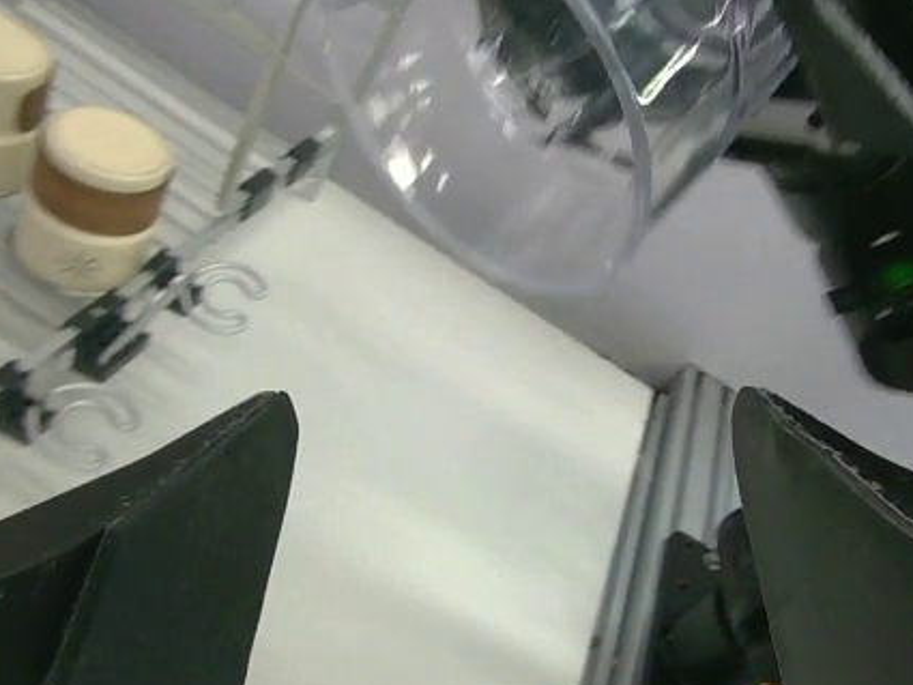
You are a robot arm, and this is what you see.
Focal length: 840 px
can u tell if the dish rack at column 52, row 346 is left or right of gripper Left
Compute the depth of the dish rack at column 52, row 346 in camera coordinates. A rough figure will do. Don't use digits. Forty-one centimetres
